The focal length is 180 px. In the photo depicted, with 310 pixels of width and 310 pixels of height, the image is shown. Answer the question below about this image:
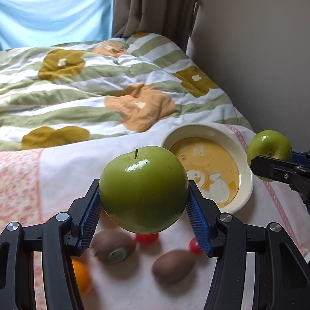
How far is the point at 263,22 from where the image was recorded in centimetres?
58.9

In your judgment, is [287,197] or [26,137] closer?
[287,197]

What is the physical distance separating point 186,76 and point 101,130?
1.820 feet

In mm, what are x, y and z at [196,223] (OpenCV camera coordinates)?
(23, 37, 89)

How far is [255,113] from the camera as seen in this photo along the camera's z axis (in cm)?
85.9

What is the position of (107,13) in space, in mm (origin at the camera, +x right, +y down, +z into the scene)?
(-339, -1035, 955)

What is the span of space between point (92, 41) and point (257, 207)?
1.265 metres

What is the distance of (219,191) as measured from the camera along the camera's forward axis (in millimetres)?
314

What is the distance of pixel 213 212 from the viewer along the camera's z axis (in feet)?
0.275

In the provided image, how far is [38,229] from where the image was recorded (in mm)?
67

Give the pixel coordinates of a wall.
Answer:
(289,49)

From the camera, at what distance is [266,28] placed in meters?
0.591

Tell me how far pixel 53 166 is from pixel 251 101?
39.05 inches

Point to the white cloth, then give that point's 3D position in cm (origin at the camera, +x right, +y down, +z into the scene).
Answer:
(65, 175), at (-15.5, 3.8, 27.9)

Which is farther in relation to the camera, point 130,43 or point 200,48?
point 200,48

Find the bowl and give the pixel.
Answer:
[246,169]

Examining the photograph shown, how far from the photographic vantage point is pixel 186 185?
0.334ft

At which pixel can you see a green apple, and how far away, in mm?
(143,189), 82 mm

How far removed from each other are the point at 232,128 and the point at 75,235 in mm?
444

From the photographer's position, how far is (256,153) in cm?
14.7
